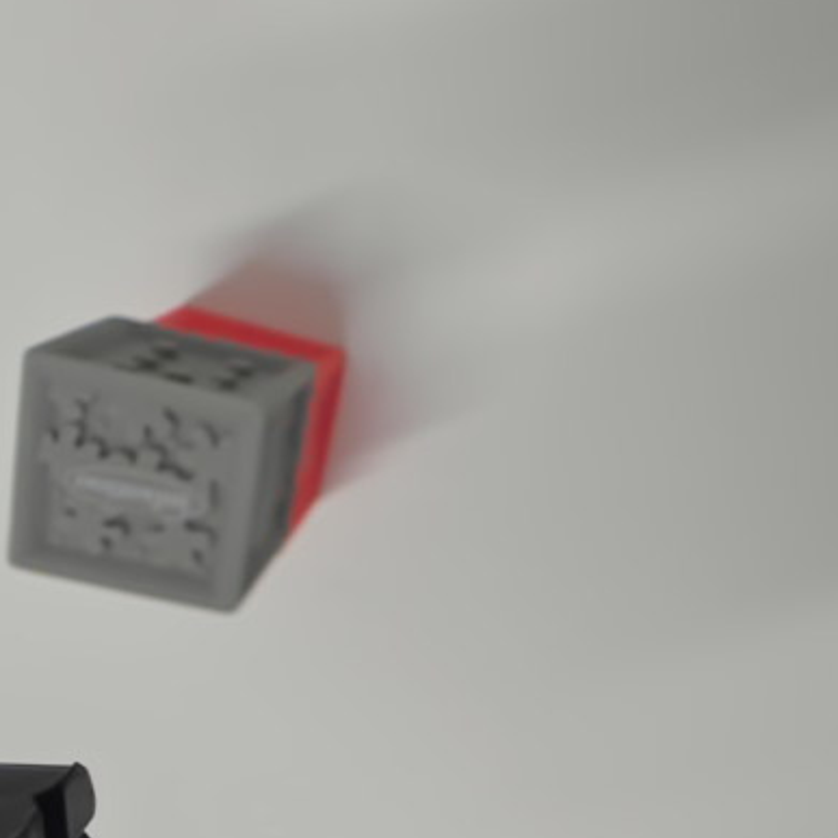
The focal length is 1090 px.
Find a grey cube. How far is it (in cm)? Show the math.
Location: (161, 436)
Edge pixels: (21, 433), (293, 488)
Size in the image = √((293 - 21)² + (488 - 433)²) = 278 px
Actual size ≈ 6.8 cm
Distance from the camera = focal length · actual size / size in the image = 1090 · 6.8 / 278 = 26.7 cm
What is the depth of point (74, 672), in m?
0.39
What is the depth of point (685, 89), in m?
0.33
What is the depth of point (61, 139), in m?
0.34
